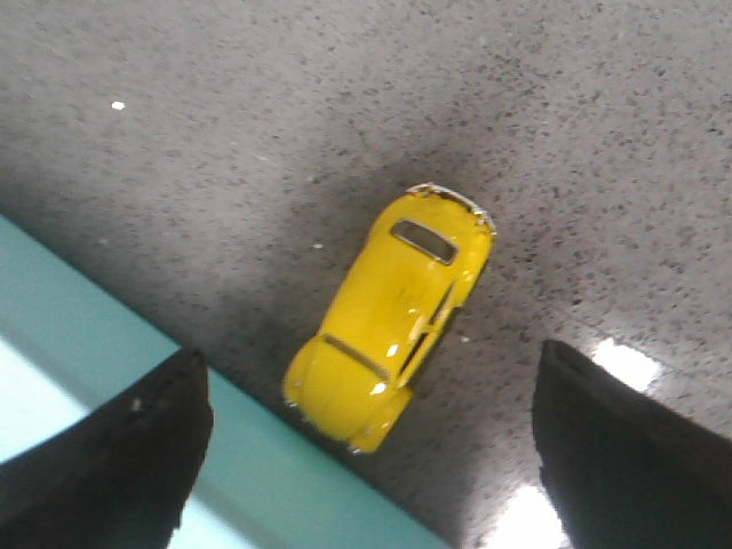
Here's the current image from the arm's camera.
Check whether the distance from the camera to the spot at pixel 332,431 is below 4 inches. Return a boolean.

False

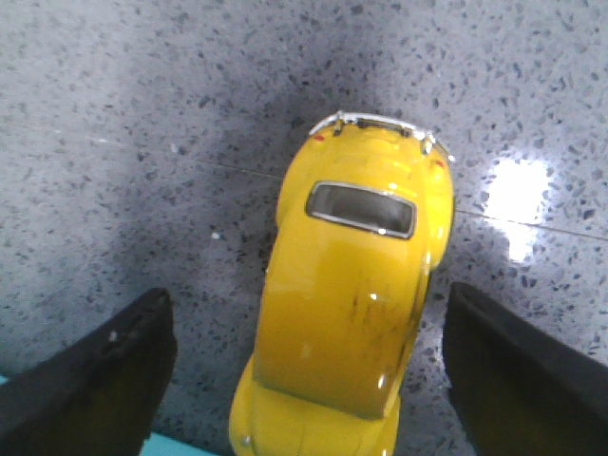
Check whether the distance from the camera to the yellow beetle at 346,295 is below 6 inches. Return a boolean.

True

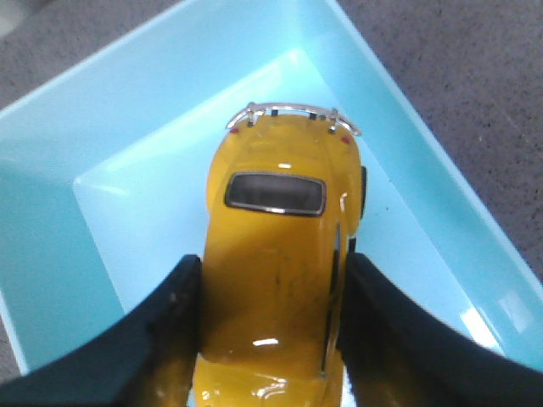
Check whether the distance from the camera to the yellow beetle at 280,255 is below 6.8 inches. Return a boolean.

True

